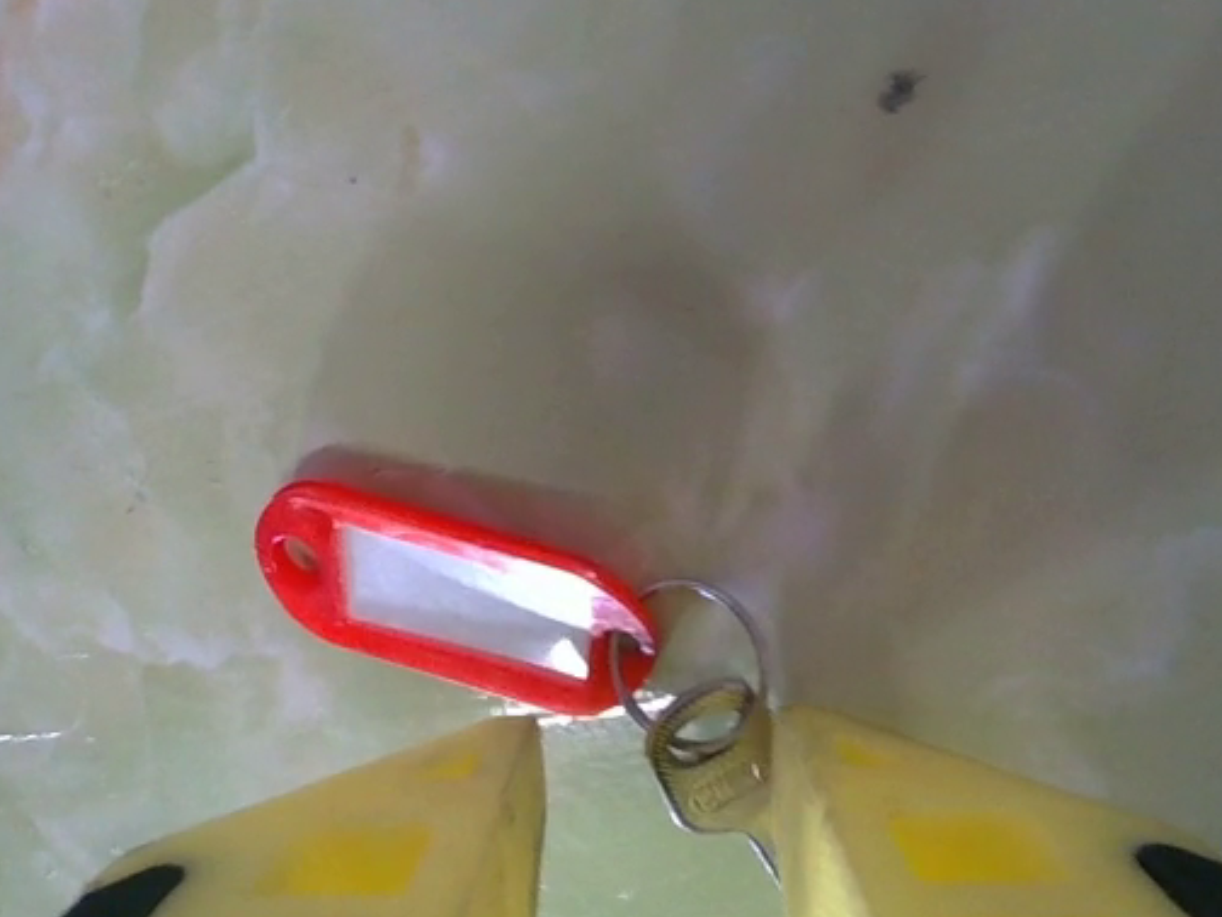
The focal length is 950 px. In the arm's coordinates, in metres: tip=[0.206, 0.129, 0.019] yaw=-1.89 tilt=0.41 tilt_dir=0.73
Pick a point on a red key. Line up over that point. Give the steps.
Red key: pixel (452, 593)
Spot straight below the gripper: (686, 707)
Gap right in the image ≈ -0.027 m
Gap up in the image ≈ 0.010 m
Image right, in the arm's axes = (cos(yaw), sin(yaw)) = (cos(-1.89), sin(-1.89)) = (-0.314, -0.949)
Image up, in the arm's axes = (-sin(yaw), cos(yaw)) = (0.949, -0.314)
Move = gap right × image right + gap up × image up = -0.027 × (-0.314, -0.949) + 0.010 × (0.949, -0.314) = (0.018, 0.022) m
Target = tip + move = (0.206, 0.129) + (0.018, 0.022) = (0.224, 0.151) m
Length of the move = √(0.018² + 0.022²) = 0.028 m
Already lined up (within 0.02 m)? 0.028 ≥ 0.02, so no
